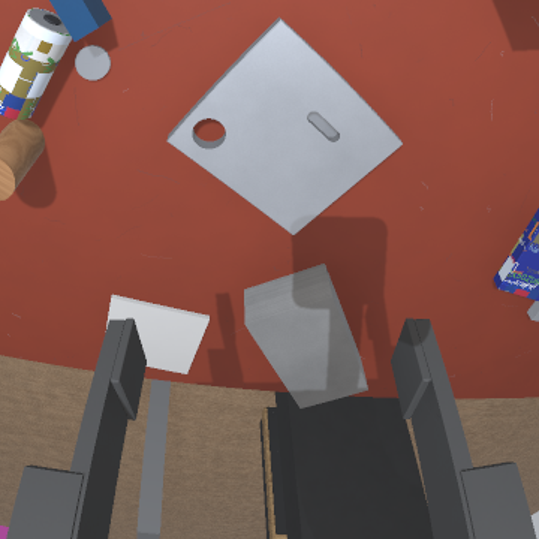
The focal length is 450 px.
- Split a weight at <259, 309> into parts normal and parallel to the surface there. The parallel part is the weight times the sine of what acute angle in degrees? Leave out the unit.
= 90
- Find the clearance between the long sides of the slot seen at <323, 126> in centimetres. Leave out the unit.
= 0.7
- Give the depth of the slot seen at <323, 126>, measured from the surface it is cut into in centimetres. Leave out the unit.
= 0.6
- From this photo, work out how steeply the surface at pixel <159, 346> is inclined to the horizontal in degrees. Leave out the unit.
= 0
